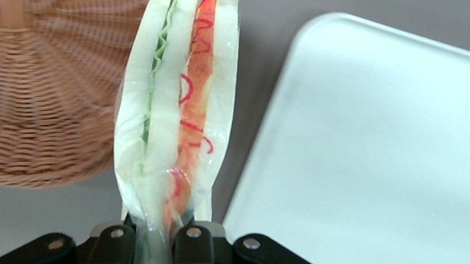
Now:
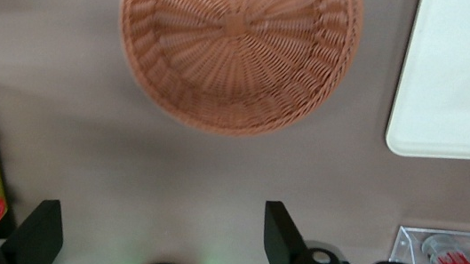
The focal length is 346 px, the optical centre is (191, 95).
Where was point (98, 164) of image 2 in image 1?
out of view
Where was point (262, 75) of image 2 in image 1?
[50, 99]
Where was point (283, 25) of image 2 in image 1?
[86, 31]
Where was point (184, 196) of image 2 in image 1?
out of view
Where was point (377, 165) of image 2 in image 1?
out of view
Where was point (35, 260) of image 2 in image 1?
on the gripper
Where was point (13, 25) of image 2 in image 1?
out of view
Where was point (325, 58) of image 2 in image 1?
hidden
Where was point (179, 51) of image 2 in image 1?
out of view
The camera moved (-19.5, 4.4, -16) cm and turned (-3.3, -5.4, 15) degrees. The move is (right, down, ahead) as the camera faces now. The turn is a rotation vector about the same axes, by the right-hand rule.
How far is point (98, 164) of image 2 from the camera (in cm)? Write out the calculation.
Same point in image 1: out of view, so can't triangulate
Depth by eye ≈ 59.3 cm
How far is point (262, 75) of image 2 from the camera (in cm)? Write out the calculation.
Same point in image 1: (50, 99)
Lens distortion: small
With the camera's turn undone = (50, 99) rotated by (3.3, 5.4, -15) degrees = (90, 110)
Shift in x = 90 − 262 = -172 px
Pixels from centre = 90 − 191 = -101 px
Depth = (focal length × move right − pixels from centre × move ahead) ÷ shift = (346 × (-19.5) − (-101) × (-16)) ÷ (-172) = (-6747 − 1616) ÷ (-172) = -8363 ÷ (-172) = 48.6 cm
